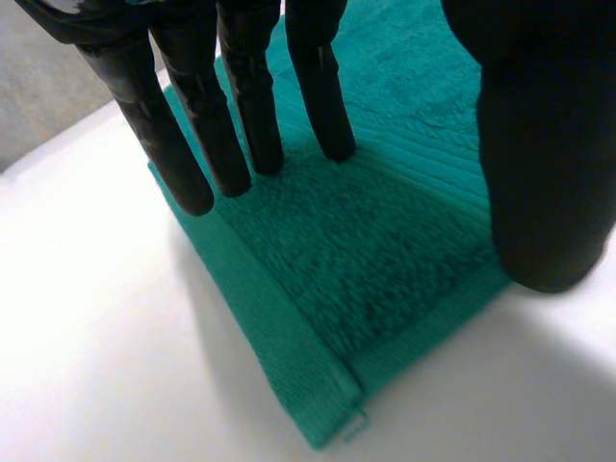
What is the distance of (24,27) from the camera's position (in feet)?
1.68

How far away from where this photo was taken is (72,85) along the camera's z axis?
1.839ft

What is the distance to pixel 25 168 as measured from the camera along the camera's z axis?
1.583 feet

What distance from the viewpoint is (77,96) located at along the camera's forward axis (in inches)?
22.42

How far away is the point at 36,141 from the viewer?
574 millimetres

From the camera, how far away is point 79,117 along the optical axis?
1.908ft

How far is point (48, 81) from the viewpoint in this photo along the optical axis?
547 millimetres

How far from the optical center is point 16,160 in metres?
0.57
